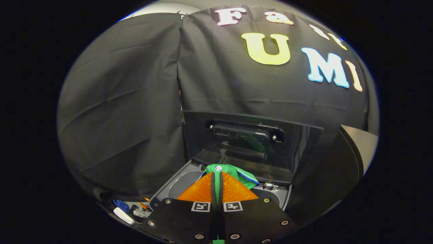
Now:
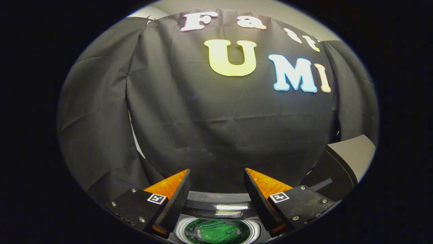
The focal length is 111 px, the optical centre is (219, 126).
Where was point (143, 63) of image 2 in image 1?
[191, 51]
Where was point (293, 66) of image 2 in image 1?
[325, 60]
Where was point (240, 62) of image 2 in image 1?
[275, 53]
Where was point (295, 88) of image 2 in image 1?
[329, 80]
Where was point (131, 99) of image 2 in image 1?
[181, 78]
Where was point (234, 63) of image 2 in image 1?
[270, 53]
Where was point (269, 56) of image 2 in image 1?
[302, 49]
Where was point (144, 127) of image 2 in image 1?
[191, 102]
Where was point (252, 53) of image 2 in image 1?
[285, 45]
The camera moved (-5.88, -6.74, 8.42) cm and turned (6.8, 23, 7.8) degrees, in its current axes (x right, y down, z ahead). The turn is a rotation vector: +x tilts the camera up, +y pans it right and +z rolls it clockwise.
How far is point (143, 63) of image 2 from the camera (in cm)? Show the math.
Match in image 1: (191, 51)
Lens distortion: too large to triangulate
Estimated depth: about 40.5 cm
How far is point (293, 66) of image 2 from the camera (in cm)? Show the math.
Match in image 1: (325, 60)
Lens distortion: too large to triangulate
Estimated depth: about 50.7 cm
